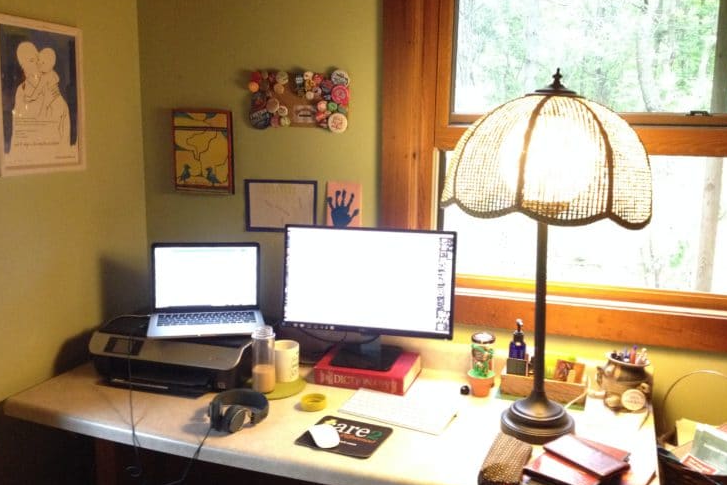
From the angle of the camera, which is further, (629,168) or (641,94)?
(641,94)

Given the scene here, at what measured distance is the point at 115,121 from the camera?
6.89ft

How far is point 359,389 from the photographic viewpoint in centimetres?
183

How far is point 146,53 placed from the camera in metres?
2.17

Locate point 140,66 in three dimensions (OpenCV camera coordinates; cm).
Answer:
(-70, -55, 218)

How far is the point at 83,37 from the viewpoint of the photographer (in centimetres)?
195

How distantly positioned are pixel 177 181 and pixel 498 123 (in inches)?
43.7

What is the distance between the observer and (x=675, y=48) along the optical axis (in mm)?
1794

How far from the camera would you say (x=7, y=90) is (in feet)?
5.59

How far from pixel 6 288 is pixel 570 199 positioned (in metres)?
1.38

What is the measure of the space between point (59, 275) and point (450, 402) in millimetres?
1111

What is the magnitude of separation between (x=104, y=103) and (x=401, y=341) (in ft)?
3.66

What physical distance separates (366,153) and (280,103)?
0.98 ft

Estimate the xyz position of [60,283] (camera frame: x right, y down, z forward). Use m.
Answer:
(-0.83, 0.11, 1.92)

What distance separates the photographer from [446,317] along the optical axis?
5.99 feet

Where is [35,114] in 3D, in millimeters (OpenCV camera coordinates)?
(-841, -328, 1794)

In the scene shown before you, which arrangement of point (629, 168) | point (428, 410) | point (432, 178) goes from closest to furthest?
point (629, 168) < point (428, 410) < point (432, 178)

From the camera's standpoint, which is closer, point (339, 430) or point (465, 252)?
point (339, 430)

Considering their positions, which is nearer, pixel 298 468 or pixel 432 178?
pixel 298 468

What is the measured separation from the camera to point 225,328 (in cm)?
190

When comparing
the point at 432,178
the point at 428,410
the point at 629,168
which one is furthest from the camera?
the point at 432,178

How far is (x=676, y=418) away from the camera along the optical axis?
1842mm

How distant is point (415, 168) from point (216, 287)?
0.66 metres
